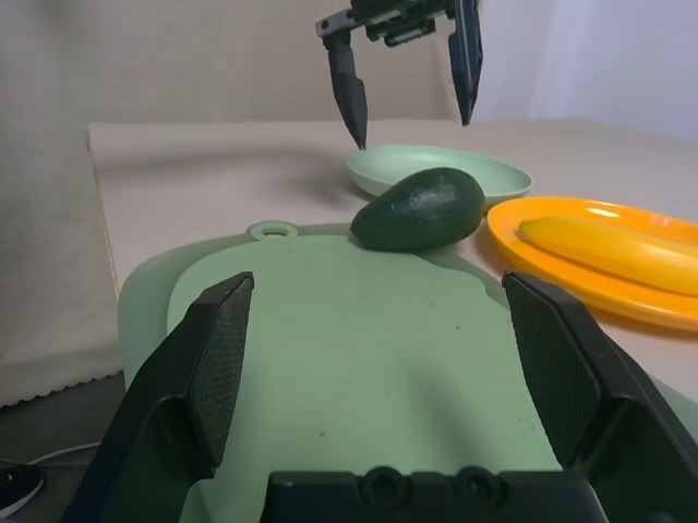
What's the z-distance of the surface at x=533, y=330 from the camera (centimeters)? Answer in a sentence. The surface at x=533, y=330 lies at roughly 11 cm from the camera.
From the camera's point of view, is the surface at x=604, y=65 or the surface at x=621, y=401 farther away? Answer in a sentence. In this photo, of the surface at x=621, y=401 and the surface at x=604, y=65, the more distant one is the surface at x=604, y=65.
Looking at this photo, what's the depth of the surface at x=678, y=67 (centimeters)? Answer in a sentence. Relative to the camera, the surface at x=678, y=67 sits at a depth of 90 cm.
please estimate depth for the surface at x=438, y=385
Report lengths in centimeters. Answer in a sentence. Measured from the camera, the surface at x=438, y=385 is 18 cm away.
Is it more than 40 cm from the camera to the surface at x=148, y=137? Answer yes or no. yes
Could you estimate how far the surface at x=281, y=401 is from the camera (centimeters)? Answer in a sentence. From where the picture was taken, the surface at x=281, y=401 is about 16 cm away.
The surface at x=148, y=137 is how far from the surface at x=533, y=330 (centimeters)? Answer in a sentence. The 3D distance between the surface at x=533, y=330 and the surface at x=148, y=137 comes to 53 cm.
